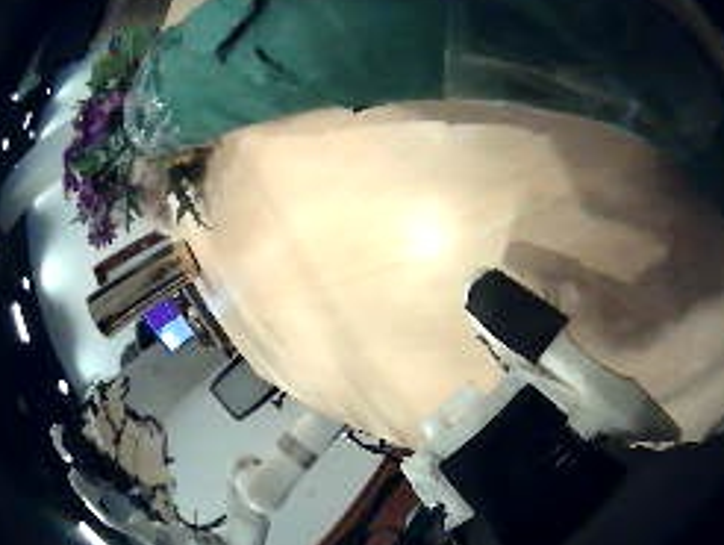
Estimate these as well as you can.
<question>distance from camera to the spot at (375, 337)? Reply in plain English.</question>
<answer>In this image, the depth of the spot at (375, 337) is roughly 15 cm.</answer>
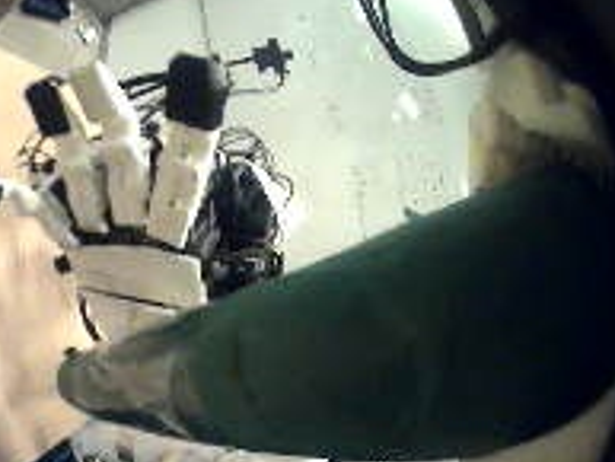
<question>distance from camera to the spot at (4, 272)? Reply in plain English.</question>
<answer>In this image, the depth of the spot at (4, 272) is roughly 13 cm.</answer>
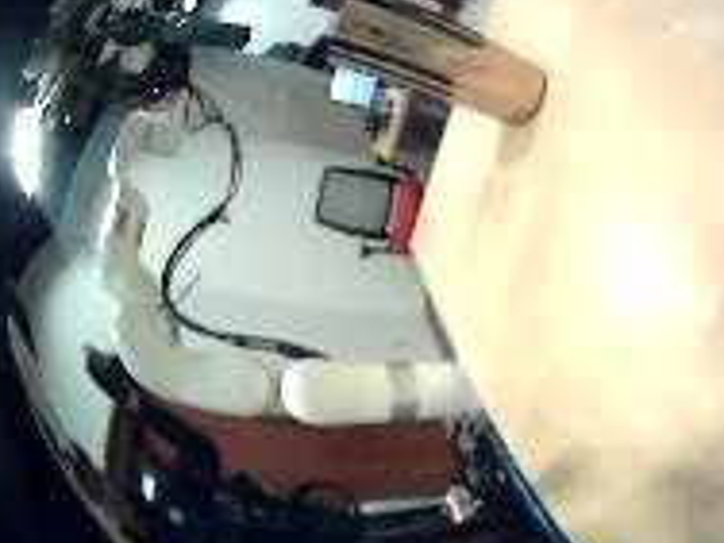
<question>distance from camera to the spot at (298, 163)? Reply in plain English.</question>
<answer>In this image, the depth of the spot at (298, 163) is roughly 263 cm.</answer>
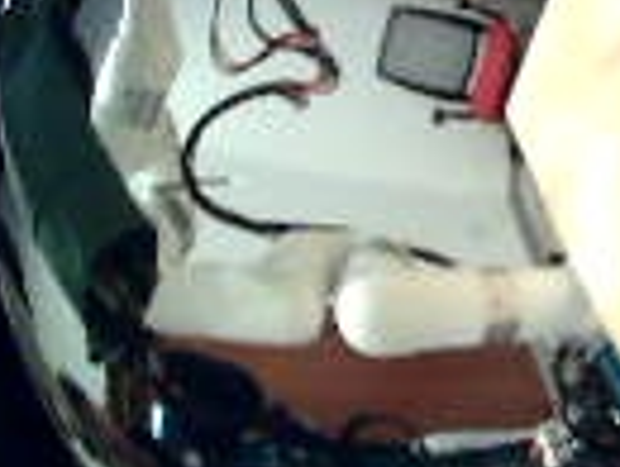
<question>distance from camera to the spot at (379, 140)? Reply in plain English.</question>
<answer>In this image, the depth of the spot at (379, 140) is roughly 237 cm.</answer>
